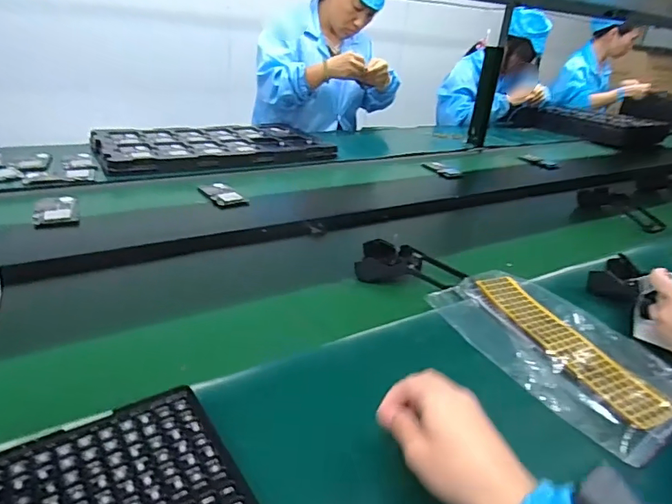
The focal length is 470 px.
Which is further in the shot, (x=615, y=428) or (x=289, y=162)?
(x=289, y=162)

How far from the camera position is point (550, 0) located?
1.466m

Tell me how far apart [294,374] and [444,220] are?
0.909 metres

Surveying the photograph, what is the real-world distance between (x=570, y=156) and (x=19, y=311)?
69.21 inches

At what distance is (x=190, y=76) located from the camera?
2473 millimetres

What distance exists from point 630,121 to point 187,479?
7.074ft

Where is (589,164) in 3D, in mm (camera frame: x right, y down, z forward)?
(967, -334, 1800)

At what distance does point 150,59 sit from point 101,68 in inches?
10.93

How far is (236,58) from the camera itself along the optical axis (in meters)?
2.545

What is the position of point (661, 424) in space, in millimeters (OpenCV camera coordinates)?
(337, 179, 489)

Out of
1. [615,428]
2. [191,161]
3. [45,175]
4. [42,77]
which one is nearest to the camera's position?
[615,428]

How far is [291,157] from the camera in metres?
1.182

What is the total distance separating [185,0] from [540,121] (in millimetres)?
1748

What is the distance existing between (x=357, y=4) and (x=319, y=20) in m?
0.157

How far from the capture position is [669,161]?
1952 mm

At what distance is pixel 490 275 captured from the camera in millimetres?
697

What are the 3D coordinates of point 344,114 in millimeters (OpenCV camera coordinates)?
(29, -497, 1703)

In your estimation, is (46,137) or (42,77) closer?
(42,77)

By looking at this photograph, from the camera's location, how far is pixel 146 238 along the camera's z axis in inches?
33.55

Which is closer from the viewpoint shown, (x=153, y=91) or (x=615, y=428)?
(x=615, y=428)

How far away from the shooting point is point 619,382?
1.729ft

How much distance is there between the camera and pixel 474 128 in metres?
1.519

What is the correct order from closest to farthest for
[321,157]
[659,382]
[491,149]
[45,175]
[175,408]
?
[175,408]
[659,382]
[45,175]
[321,157]
[491,149]
